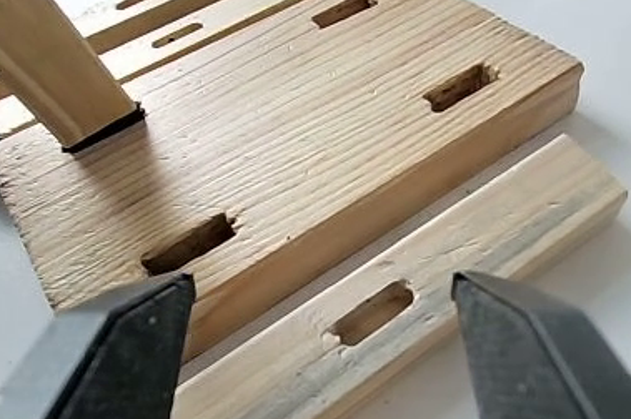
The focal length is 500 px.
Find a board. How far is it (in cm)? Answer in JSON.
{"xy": [312, 128], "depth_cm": 19.3}
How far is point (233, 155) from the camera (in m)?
0.189
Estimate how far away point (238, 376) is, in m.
0.142
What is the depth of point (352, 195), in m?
0.171
